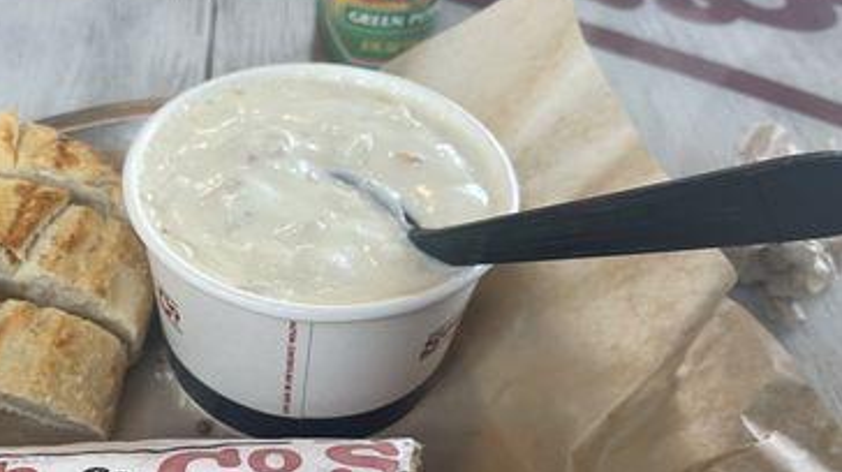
- Before I go further, how long is the paper cup rim at 313,308? Round it.
- 4 inches
- Judging by the image, how wide do you think the paper cup of clam chowder at 306,241 is? Round it.
- 4 inches
- What is the maximum extent of the clam chowder soup at 287,188? Round it.
- 4 inches
